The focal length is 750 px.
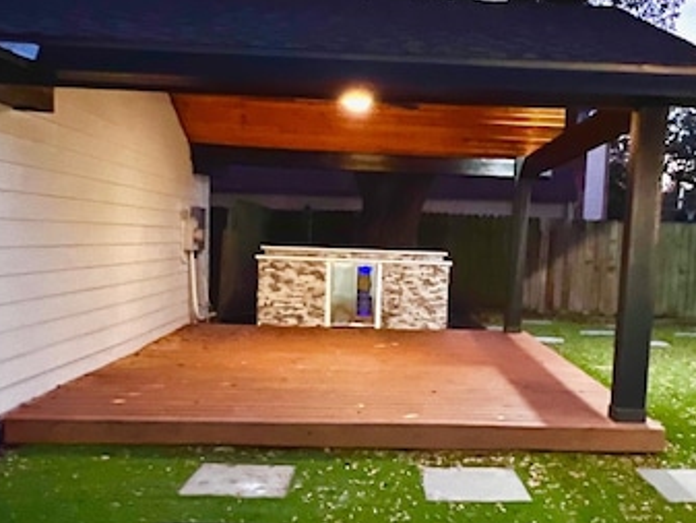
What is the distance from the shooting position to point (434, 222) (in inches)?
459

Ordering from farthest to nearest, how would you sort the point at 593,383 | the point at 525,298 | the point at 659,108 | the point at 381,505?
1. the point at 525,298
2. the point at 593,383
3. the point at 659,108
4. the point at 381,505

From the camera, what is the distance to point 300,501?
347cm

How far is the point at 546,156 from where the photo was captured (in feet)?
24.5

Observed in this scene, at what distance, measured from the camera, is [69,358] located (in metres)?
5.41

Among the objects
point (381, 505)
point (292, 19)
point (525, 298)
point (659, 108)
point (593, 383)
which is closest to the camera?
point (381, 505)

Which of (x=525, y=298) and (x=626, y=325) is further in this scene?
(x=525, y=298)

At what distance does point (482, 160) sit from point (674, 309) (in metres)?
4.56

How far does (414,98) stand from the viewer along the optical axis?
4.35 m

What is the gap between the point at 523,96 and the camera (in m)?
4.07

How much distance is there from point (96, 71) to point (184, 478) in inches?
84.7

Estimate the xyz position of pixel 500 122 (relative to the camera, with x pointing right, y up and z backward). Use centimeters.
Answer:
(152, 136, -735)

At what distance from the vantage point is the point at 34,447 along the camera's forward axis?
14.3 ft

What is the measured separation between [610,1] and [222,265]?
6853 millimetres

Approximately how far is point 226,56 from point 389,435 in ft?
7.37

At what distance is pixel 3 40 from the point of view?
4147 millimetres

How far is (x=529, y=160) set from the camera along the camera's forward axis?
326 inches

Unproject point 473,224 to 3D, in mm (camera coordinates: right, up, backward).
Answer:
(1984, 575, -11579)

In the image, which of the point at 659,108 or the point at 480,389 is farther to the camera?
the point at 480,389

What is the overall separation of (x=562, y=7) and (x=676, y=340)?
5.14m

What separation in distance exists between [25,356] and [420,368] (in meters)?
2.85

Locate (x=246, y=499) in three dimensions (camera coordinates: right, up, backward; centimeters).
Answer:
(-46, -110, -350)

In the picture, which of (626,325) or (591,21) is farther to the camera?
(591,21)
